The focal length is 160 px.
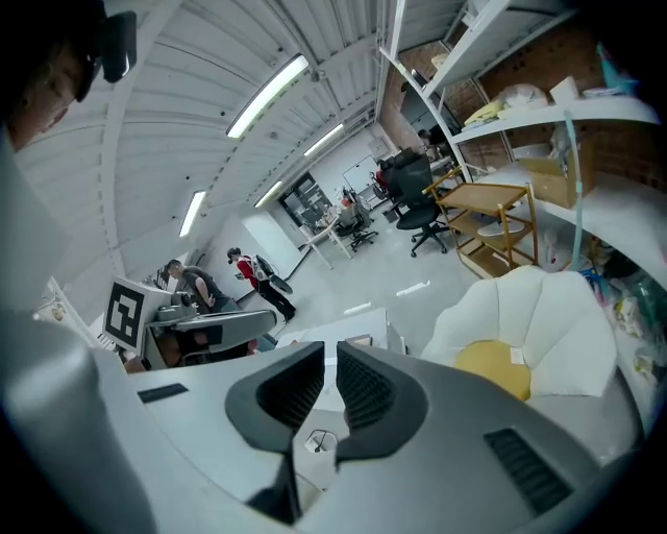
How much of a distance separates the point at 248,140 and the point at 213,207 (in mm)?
2004

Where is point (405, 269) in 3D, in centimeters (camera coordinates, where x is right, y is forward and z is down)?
(85.8, 179.0, 5.6)

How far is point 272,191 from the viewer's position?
177.30 inches

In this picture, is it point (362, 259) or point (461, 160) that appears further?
point (362, 259)

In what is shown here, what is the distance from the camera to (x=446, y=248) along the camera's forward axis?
152.9 centimetres

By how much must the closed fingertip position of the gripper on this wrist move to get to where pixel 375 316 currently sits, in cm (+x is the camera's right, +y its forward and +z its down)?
(25.1, 78.2, 25.3)

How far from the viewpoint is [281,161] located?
3899 millimetres

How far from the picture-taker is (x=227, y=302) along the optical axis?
1577 millimetres

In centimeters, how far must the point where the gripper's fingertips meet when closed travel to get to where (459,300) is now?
135.8

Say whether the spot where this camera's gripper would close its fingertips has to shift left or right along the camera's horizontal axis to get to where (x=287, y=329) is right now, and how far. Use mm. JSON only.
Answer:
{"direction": "left", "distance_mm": 778}

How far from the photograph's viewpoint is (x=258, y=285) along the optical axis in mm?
2501

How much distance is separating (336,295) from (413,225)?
1456 millimetres

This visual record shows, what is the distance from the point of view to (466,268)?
1181 mm

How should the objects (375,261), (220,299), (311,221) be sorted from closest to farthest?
(220,299)
(375,261)
(311,221)

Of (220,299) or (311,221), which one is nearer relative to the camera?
(220,299)

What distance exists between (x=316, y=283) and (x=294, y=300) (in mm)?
615

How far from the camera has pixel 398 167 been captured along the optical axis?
176.1 cm

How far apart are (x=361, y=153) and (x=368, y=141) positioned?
1.762 feet

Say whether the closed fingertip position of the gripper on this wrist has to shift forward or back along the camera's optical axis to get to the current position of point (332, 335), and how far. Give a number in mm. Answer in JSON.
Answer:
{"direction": "forward", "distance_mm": 866}

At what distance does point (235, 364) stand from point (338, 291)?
2396 millimetres

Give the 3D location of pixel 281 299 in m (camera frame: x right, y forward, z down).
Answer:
(-0.927, 2.646, 0.615)

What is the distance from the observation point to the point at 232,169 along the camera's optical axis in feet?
8.780

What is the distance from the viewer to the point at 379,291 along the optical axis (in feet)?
5.870

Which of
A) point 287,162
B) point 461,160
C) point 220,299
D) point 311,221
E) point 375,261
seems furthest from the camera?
point 287,162

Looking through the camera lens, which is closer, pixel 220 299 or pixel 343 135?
pixel 220 299

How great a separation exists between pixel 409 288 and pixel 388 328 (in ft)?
2.835

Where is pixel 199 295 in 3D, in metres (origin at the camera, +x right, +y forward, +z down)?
(-1.306, 1.227, 0.297)
